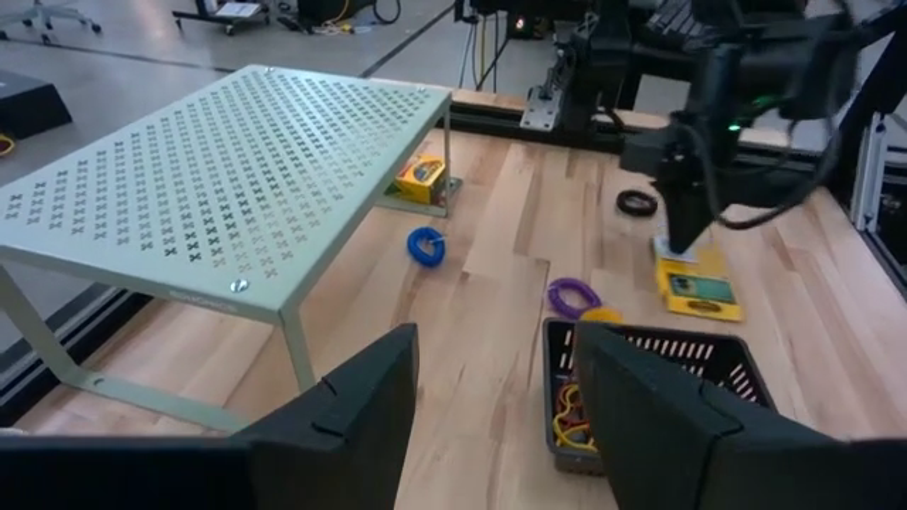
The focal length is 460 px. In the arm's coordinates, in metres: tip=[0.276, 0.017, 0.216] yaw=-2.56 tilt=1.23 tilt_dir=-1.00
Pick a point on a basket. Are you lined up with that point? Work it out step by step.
Basket: pixel (713, 356)
Spot straight below the gripper: below the picture
Gap right in the picture ≈ 0.198 m
Gap up in the picture ≈ 0.158 m
Picture right, in the arm's axes = (cos(yaw), sin(yaw)) = (cos(-2.56), sin(-2.56)) = (-0.836, -0.549)
Picture up, in the arm's axes = (-sin(yaw), cos(yaw)) = (0.549, -0.836)
Move = gap right · picture right + gap up · picture up = 0.198 · (-0.836, -0.549) + 0.158 · (0.549, -0.836) = (-0.079, -0.241) m
Target = tip + move = (0.276, 0.017) + (-0.079, -0.241) = (0.197, -0.224) m
Length of the move = √((-0.079)² + (-0.241)²) = 0.254 m
Lined up (within 0.02 m)? 0.254 ≥ 0.02, so no
